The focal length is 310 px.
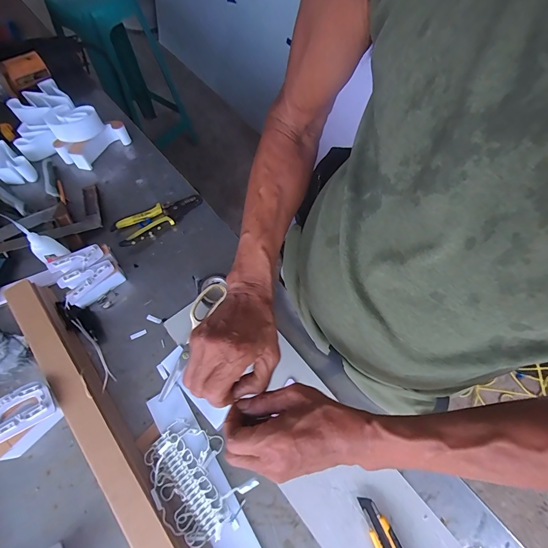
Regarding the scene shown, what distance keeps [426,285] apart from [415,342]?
6.4 cm

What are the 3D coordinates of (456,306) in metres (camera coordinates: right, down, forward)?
(0.148, 0.026, 0.254)

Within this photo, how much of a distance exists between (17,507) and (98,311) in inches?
10.70

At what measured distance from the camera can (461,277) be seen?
0.24 meters

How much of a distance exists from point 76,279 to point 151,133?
1.49 meters

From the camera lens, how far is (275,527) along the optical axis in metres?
0.41

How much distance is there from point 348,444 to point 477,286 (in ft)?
0.56

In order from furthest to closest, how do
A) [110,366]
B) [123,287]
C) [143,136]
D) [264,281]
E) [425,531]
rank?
1. [143,136]
2. [123,287]
3. [110,366]
4. [425,531]
5. [264,281]

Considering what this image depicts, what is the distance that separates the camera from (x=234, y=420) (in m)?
0.30

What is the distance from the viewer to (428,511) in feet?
1.36

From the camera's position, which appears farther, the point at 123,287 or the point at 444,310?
the point at 123,287

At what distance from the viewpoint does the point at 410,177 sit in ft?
0.80

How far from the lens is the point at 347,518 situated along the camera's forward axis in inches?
16.27

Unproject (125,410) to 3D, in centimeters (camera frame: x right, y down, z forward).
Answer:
(-22.0, 20.2, 46.5)

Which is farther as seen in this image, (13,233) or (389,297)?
(13,233)

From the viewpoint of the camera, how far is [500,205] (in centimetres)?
20.0

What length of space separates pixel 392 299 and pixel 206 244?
383 mm

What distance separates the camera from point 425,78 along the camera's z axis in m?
0.20

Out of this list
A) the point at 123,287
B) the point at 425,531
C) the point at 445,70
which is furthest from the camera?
the point at 123,287

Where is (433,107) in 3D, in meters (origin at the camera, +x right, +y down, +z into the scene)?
(0.104, -0.108, 0.204)

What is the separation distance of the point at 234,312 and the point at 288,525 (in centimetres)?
30.9

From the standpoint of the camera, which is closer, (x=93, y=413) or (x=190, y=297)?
(x=93, y=413)

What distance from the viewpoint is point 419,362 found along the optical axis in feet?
0.96
